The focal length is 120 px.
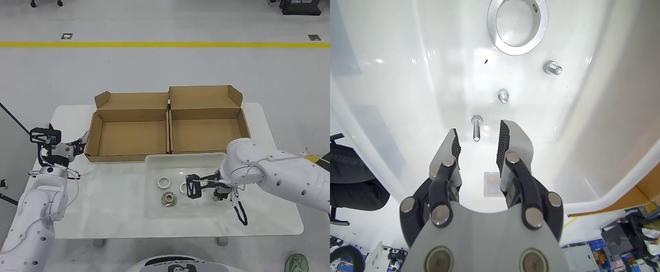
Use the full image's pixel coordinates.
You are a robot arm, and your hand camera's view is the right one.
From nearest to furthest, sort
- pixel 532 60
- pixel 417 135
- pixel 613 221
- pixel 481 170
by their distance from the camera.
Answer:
1. pixel 532 60
2. pixel 417 135
3. pixel 481 170
4. pixel 613 221

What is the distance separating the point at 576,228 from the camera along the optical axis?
2.939 metres

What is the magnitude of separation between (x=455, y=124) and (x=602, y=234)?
215.60 inches

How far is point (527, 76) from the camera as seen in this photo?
0.434 feet

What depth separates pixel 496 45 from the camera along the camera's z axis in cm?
10.3

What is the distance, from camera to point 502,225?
5.4 centimetres

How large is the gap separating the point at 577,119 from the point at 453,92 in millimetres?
170

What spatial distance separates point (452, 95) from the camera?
0.472 feet

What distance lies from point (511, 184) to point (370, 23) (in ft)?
0.594

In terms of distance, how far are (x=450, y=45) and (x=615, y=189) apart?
20.4 centimetres

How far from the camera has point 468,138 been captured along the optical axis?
0.184m

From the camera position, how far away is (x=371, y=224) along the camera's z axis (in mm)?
2135

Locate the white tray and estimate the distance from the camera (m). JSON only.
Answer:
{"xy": [588, 128], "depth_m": 0.160}

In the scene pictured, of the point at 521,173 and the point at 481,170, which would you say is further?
the point at 481,170

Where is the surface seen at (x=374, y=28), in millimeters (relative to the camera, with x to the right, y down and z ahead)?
(-103, -95, 104)

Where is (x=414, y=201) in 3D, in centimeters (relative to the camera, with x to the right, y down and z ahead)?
(-4.0, 3.8, 6.7)

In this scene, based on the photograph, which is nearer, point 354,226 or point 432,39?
point 432,39

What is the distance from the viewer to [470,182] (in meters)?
0.252
